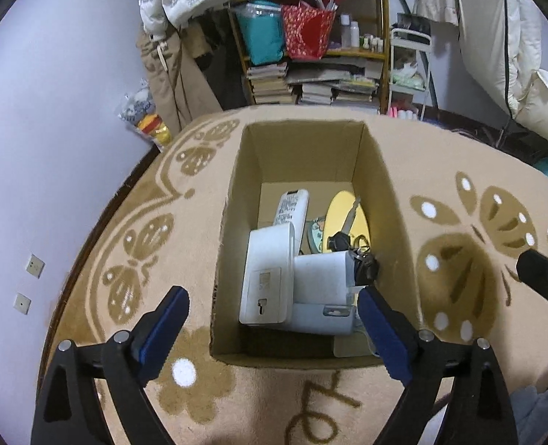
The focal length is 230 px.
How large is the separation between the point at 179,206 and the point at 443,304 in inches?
16.22

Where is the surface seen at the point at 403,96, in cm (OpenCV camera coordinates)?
(70.2, -68.6, 95.1)

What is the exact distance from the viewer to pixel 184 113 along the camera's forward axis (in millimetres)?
996

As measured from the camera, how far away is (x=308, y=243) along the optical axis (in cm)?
27.2

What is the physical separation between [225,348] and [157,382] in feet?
0.49

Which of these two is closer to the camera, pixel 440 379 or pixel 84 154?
pixel 440 379

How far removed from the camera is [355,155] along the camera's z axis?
27.5 cm

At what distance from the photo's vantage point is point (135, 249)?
325mm

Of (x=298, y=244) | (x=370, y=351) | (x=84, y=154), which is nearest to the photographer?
(x=370, y=351)

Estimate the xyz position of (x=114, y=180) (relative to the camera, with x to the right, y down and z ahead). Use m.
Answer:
(-0.842, -0.224, 0.979)

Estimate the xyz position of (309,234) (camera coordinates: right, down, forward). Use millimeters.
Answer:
(41, 13, 259)

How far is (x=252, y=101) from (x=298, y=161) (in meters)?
0.96

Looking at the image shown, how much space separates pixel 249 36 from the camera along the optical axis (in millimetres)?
732

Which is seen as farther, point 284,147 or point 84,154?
point 84,154

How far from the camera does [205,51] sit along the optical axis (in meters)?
0.83

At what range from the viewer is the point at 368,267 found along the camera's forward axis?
7.94 inches

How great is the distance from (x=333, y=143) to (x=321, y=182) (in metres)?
0.07

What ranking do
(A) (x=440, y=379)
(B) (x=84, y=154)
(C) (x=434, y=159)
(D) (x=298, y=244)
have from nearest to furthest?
(A) (x=440, y=379) < (D) (x=298, y=244) < (C) (x=434, y=159) < (B) (x=84, y=154)

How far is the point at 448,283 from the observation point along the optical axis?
217 millimetres

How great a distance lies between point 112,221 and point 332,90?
1.07 meters

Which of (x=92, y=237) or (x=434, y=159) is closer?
(x=434, y=159)

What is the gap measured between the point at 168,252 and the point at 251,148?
18.9 cm

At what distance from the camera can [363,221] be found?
0.784 ft
